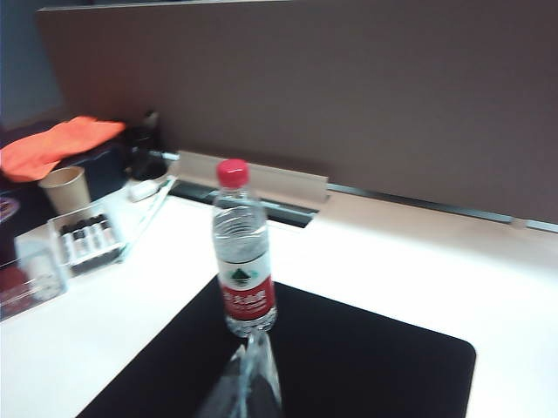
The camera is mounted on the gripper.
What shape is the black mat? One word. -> Rectangular
What's the depth to the spot at (64,187)? A rough figure will do. -> 71 cm or so.
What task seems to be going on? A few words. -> Grasping a water bottle
The spot at (245,261) is how far from the camera? A rough figure will do. -> It's about 43 cm away.
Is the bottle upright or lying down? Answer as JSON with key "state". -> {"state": "upright"}
